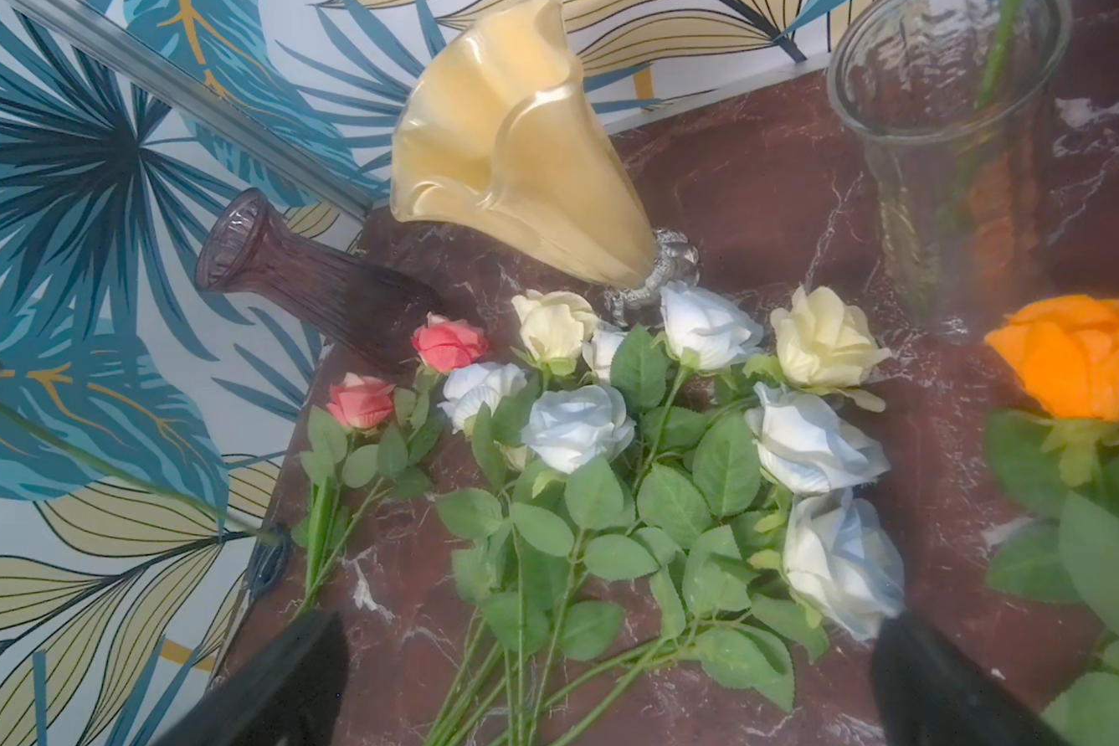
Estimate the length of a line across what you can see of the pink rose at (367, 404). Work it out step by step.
True size ≈ 6.8 cm
Edge pixels: (329, 395), (392, 411)
Size in pixels = √((392 - 329)² + (411 - 395)²) = 65 px
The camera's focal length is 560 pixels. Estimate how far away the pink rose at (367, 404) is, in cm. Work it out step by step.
Depth = focal length · true size / size in pixels = 560 · 6.8 / 65 = 58.6 cm
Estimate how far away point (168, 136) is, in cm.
69.3
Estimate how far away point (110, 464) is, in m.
0.624
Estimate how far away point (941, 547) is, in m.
0.317
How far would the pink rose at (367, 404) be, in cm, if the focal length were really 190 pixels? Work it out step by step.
Depth = focal length · true size / size in pixels = 190 · 6.8 / 65 = 19.9 cm
